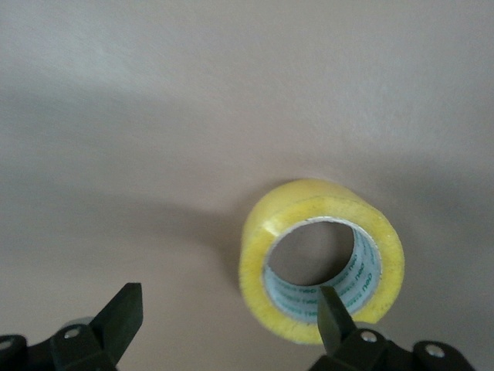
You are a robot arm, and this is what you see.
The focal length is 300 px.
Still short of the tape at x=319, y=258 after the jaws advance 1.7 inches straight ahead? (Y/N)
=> Y
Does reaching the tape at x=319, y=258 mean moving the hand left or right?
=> right
